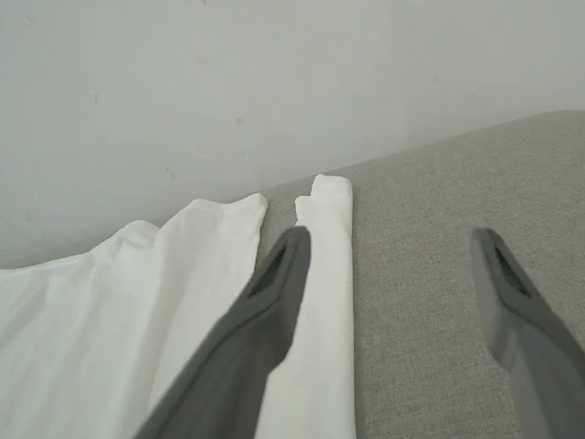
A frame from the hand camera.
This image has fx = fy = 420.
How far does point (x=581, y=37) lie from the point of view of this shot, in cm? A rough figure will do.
47

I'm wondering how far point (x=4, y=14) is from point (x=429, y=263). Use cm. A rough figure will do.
54

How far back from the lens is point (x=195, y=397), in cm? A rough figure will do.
7

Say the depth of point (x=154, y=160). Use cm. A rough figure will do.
64

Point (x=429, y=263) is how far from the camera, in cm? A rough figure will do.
31

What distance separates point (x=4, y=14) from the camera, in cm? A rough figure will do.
53

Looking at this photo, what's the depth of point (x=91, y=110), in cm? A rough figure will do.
60

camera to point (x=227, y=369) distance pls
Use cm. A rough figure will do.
8

